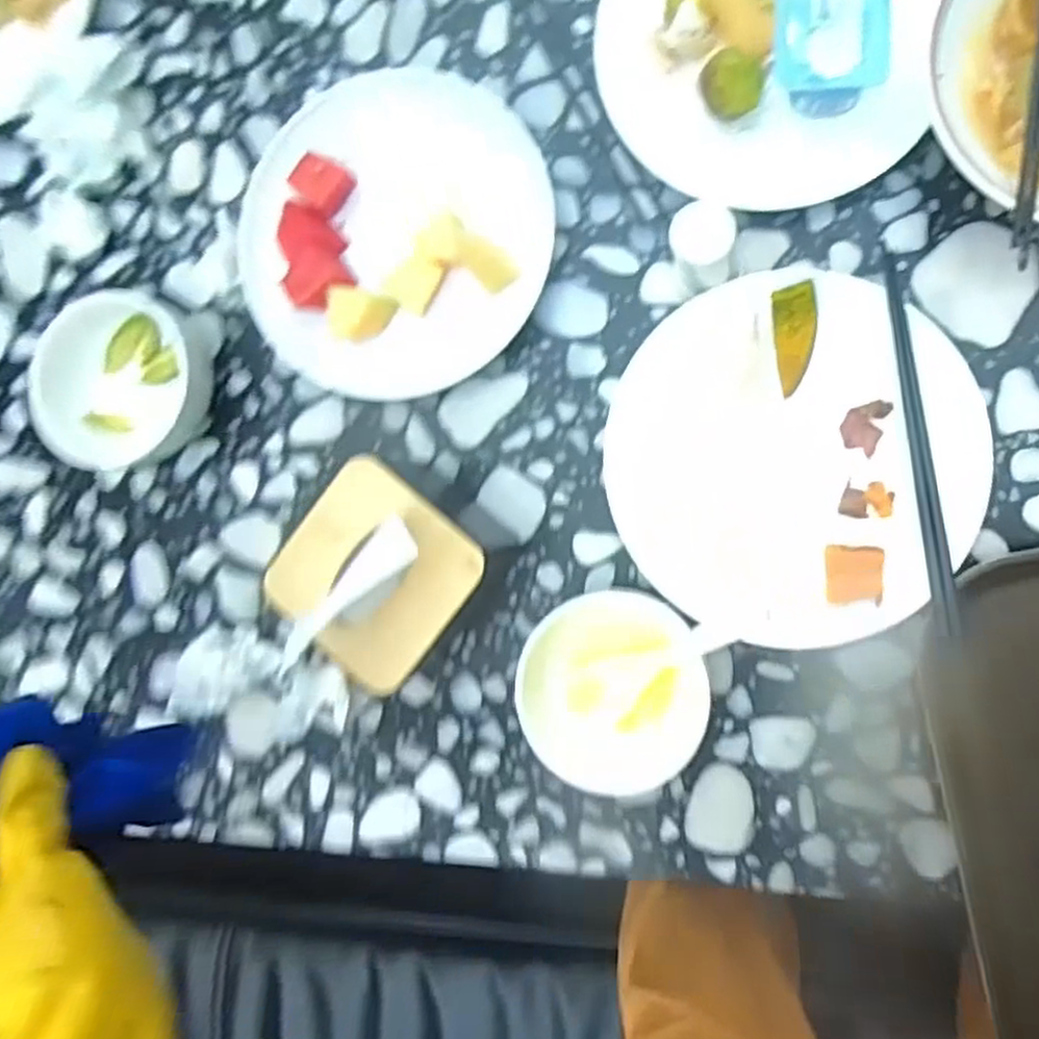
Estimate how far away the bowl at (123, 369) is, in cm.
55.1
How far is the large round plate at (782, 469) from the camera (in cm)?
48.2
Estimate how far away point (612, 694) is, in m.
0.46
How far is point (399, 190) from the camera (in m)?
0.51
